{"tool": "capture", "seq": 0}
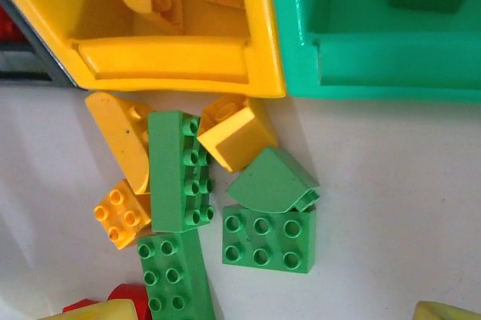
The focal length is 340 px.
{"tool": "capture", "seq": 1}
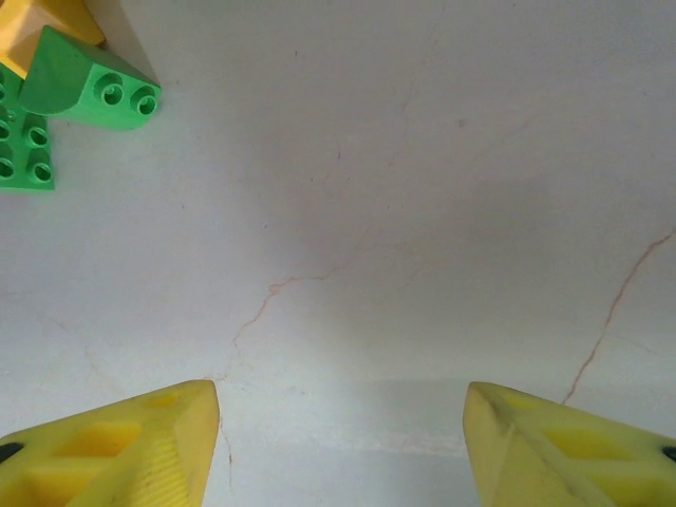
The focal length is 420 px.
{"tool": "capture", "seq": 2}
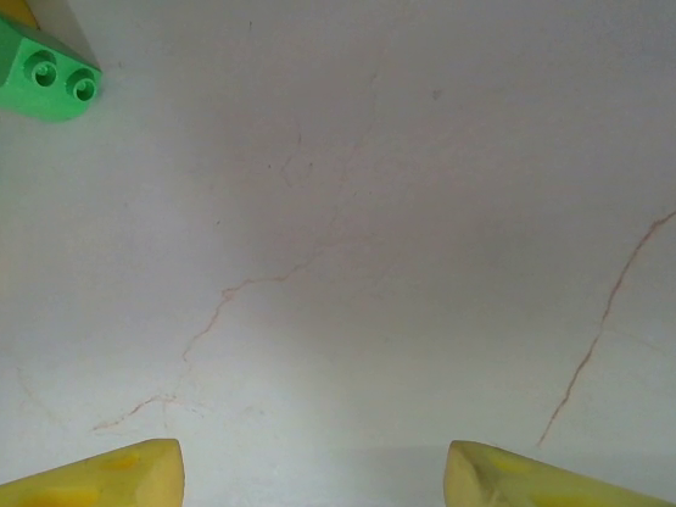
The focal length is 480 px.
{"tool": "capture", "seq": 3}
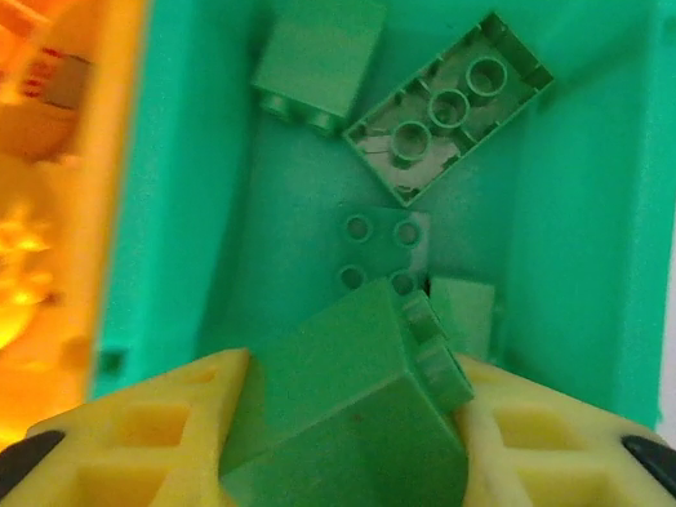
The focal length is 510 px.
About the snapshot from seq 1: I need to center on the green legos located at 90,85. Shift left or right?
left

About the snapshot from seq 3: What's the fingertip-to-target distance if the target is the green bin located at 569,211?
8.3 cm

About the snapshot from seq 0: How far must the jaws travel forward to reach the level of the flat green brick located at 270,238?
7.5 cm

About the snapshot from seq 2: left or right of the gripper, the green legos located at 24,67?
left

